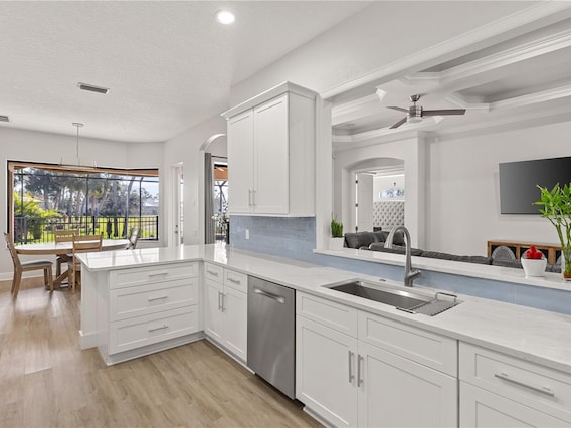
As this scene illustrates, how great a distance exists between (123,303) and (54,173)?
5.46m

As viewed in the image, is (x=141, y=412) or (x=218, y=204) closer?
(x=141, y=412)

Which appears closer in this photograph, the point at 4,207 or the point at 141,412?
the point at 141,412

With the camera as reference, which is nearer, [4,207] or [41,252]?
[41,252]

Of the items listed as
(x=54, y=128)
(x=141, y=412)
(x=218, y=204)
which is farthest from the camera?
(x=218, y=204)

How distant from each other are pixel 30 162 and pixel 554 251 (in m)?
9.07

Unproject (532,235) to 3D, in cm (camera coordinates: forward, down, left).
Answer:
(498, 34, -384)

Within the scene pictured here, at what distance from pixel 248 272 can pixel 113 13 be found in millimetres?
2215

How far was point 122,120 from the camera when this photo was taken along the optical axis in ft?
17.7

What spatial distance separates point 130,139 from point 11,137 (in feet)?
6.50

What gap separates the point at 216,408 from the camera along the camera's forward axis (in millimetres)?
2213

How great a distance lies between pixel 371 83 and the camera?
2.35 meters

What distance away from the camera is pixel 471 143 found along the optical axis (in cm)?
561

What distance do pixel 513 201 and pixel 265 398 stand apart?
4846 millimetres

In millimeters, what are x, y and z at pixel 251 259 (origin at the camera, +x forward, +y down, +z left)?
(3154, 444, 326)

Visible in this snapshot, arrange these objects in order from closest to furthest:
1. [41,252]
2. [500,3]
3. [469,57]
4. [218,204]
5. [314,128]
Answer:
[500,3] < [314,128] < [469,57] < [41,252] < [218,204]

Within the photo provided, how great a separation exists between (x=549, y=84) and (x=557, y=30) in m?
2.13

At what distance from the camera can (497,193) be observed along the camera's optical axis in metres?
5.33

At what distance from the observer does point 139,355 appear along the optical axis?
2969 millimetres

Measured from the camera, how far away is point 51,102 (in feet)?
14.9

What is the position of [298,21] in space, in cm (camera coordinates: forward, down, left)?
(258, -154, -10)

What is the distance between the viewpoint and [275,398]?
7.60 feet

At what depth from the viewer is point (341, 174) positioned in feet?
25.3
